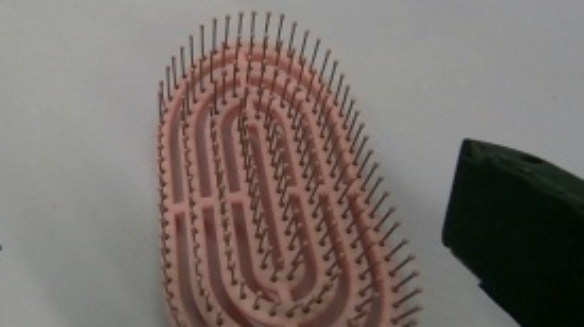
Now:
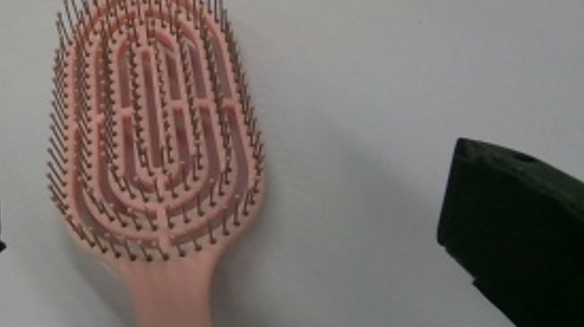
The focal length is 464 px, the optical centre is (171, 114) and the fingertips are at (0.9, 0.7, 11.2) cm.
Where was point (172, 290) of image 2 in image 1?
out of view
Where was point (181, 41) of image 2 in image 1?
[292, 115]
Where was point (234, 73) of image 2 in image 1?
[352, 154]
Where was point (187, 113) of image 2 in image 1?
[306, 203]
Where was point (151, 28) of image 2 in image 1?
[258, 99]
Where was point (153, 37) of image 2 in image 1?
[261, 109]
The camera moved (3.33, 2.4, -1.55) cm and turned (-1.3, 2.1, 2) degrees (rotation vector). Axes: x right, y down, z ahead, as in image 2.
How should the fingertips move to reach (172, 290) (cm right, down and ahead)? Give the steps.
Match in image 1: out of view, so can't triangulate
Depth by eye ≈ 12.6 cm
Right of the camera = (x − centre x) × depth ÷ focal length = (172 − 171) × 12.6 ÷ 464 = 0.0 cm
Down from the camera = (y − centre y) × depth ÷ focal length = (290 − 114) × 12.6 ÷ 464 = 4.8 cm
Offset = (right, down, depth) − fingertips = (0.0, 4.8, 12.6) − (0.9, 0.7, 11.2) = (-0.9, 4.1, 1.4) cm
Between the fingers? no
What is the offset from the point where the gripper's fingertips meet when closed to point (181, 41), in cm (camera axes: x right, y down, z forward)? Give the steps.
Match in image 1: (292, 115)
Lens distortion: small
Corrected for the turn = (292, 115) rotated by (1.3, -2.1, -2) degrees = (274, 101)
Parallax in x = 274 − 181 = 93 px
Pixels from centre = 274 − 171 = 103 px
Depth = (focal length × move right − pixels from centre × move ahead) ÷ parallax = (464 × 3.33 − 103 × (-1.55)) ÷ 93 = (1545.12 − (-159.65)) ÷ 93 = 1704.77 ÷ 93 = 18.3 cm
Right of the camera = (x − centre x) × depth ÷ focal length = (181 − 171) × 18.3 ÷ 464 = 0.4 cm
Down from the camera = (y − centre y) × depth ÷ focal length = (41 − 114) × 18.3 ÷ 464 = -2.9 cm
Offset = (right, down, depth) − fingertips = (0.4, -2.9, 18.3) − (0.9, 0.7, 11.2) = (-0.5, -3.6, 7.1) cm
Between the fingers? no
